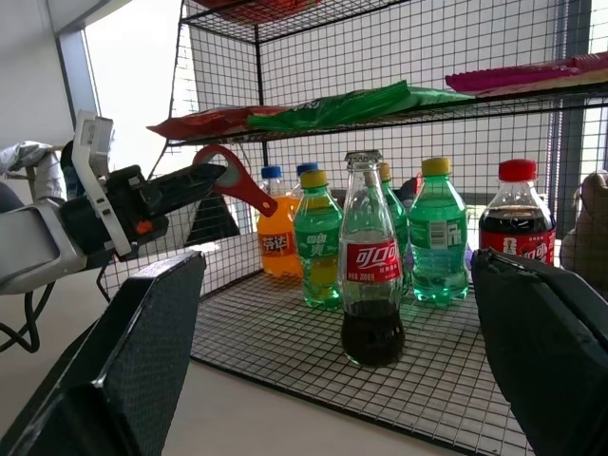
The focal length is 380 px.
Verify: the spot at pixel column 367, row 217 has smaller depth from the camera than the spot at pixel column 426, row 295. Answer yes or no.
yes
I need to know which of the spot at pixel column 303, row 235 and the spot at pixel column 353, row 304 is farther from the camera.
the spot at pixel column 303, row 235
Give me the range from the camera to the spot at pixel column 410, row 235.
around 40.1 cm
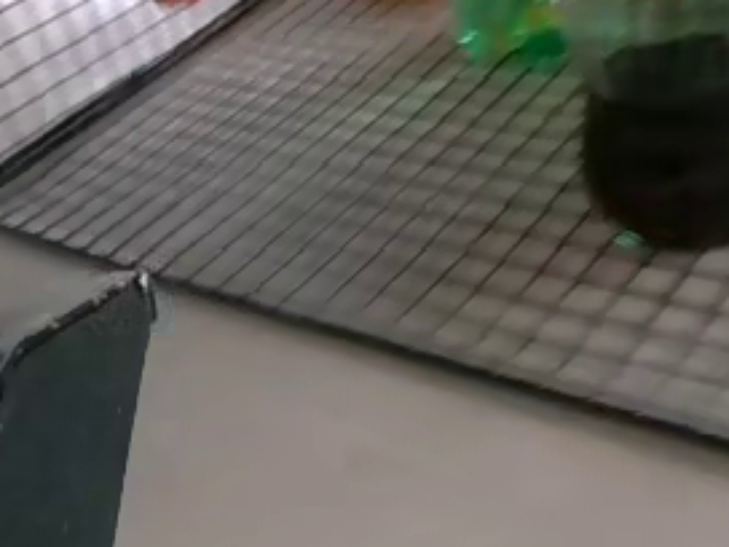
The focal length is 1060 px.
Verify: the spot at pixel column 9, row 207 has smaller depth from the camera than the spot at pixel column 515, row 441. Answer yes or no.
no
I need to know which of the spot at pixel column 577, row 307 and the spot at pixel column 389, row 154 is farther from the camera.
the spot at pixel column 389, row 154
Give me the range from the camera to the spot at pixel column 89, row 500.
around 8.7 cm
